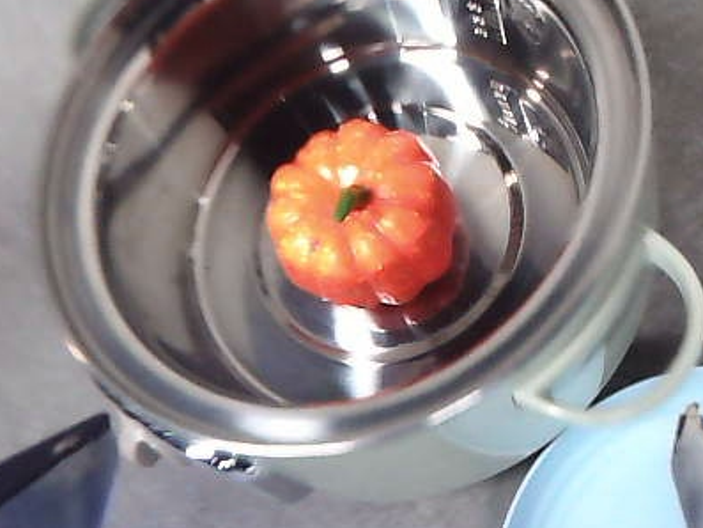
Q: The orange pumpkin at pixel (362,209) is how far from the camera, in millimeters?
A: 310
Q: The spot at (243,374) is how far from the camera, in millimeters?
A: 344
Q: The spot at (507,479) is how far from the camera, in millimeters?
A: 361
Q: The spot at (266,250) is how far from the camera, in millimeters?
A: 384
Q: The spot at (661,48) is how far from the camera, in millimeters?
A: 408
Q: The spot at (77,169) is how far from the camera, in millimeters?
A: 323
